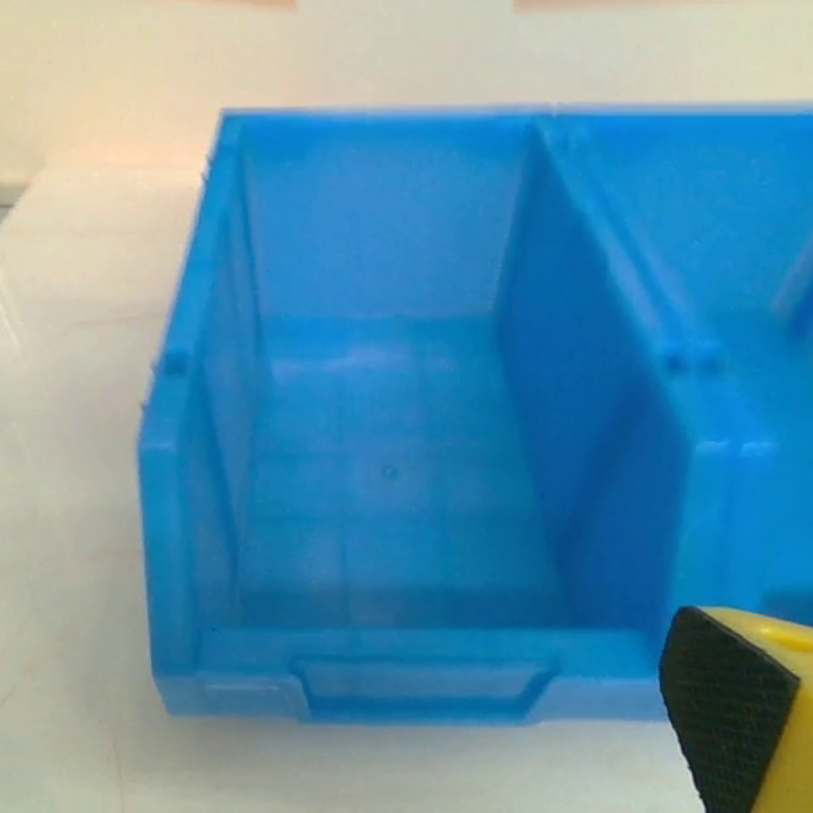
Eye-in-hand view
> lateral delta fingertips to the blue tray at (344, 671)
Report lengths in m.
right by 0.008 metres
> Depth reading at the blue tray at (344, 671), in m?
0.194 metres
> Up or down in my own frame, to aim at the blue tray at (344, 671)?
down
